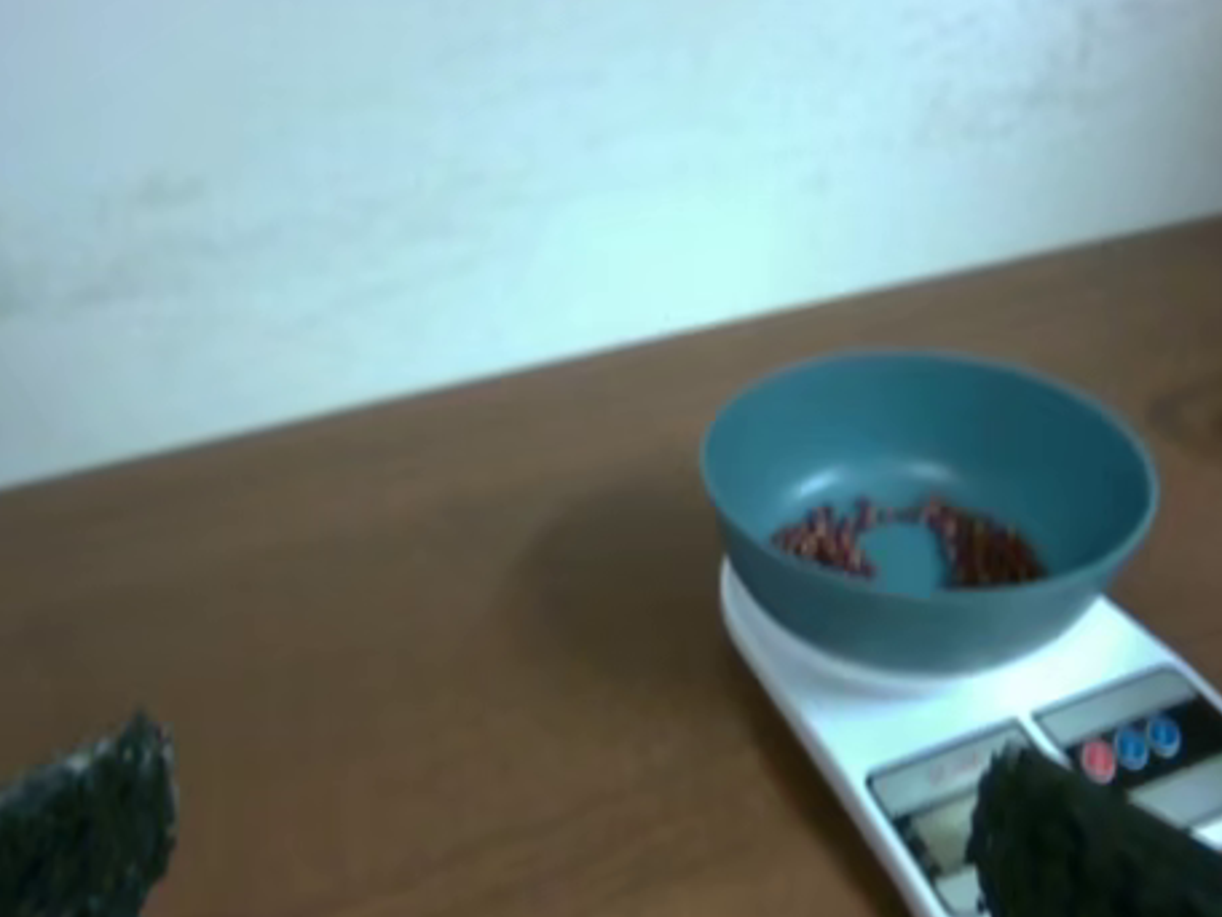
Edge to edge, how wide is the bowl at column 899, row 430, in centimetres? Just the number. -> 15.3
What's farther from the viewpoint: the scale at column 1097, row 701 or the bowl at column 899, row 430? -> bowl
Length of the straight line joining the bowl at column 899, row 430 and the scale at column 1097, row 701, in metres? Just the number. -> 0.149
